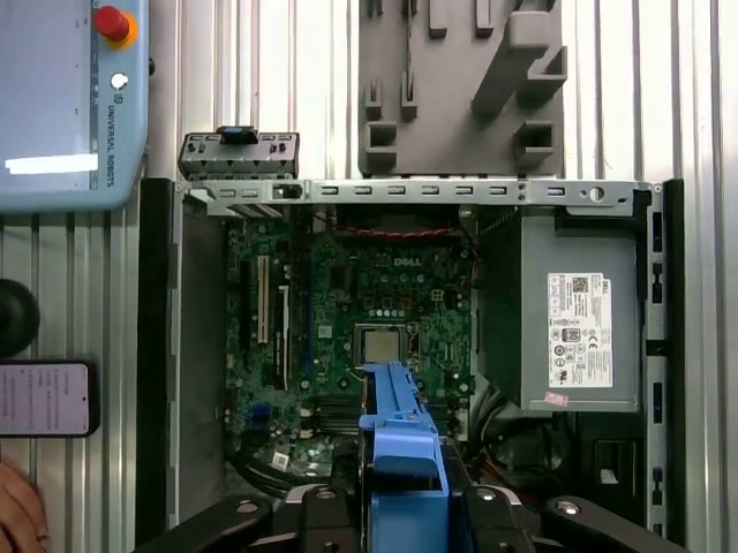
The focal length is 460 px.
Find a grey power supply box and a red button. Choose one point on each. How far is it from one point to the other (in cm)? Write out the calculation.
Grey power supply box: at (559, 333), depth ≈ 30.7 cm
Red button: at (108, 22), depth ≈ 42.2 cm
Difference across the image ≈ 46.4 cm
Depth difference = 42.2 − 30.7 = 11.5 cm
Distance = √(difference across the image² + depth difference²) = √(46.4² + 11.5²) = 47.8 cm
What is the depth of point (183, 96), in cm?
48.3
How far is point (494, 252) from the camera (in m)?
0.392
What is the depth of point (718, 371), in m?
0.458
